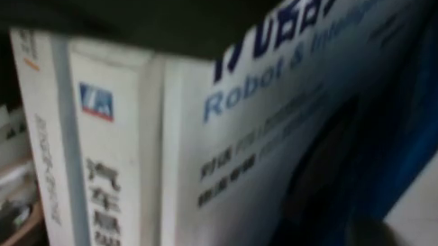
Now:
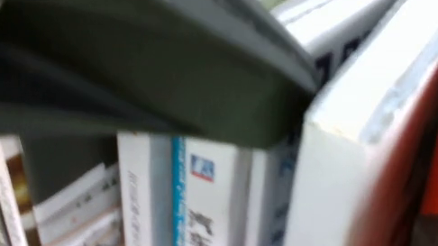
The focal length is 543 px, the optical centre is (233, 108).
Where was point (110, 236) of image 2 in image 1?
[23, 191]
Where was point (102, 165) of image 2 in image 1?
[3, 108]
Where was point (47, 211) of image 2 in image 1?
out of view
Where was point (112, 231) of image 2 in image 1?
[25, 185]
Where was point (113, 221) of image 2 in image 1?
[25, 174]
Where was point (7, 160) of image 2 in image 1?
out of view
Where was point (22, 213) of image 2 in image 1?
out of view
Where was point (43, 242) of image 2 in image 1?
out of view
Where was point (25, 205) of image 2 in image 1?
out of view
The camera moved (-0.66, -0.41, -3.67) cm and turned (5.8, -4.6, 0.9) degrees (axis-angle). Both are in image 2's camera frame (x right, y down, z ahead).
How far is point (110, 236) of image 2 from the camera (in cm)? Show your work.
Same point in image 1: (23, 191)
Lens distortion: small
Corrected for the turn = (23, 191) rotated by (-5.8, 4.6, -0.9) degrees = (70, 248)
Parallax in x = 70 - 110 = -40 px
Pixels from centre = 70 - 233 = -163 px
Depth = (focal length × move right - pixels from centre × move ahead) / parallax = (543 × (-0.66) - (-163) × (-3.67)) / (-40) = (-358.38 - 598.21) / (-40) = -956.59 / (-40) = 23.9 cm
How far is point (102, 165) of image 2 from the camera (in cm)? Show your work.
Same point in image 1: (3, 108)
Lens distortion: small
Corrected for the turn = (3, 108) rotated by (-5.8, 4.6, -0.9) degrees = (52, 166)
Parallax in x = 52 - 102 = -50 px
Pixels from centre = 52 - 233 = -181 px
Depth = (focal length × move right - pixels from centre × move ahead) / parallax = (543 × (-0.66) - (-181) × (-3.67)) / (-50) = (-358.38 - 664.27) / (-50) = -1022.65 / (-50) = 20.5 cm
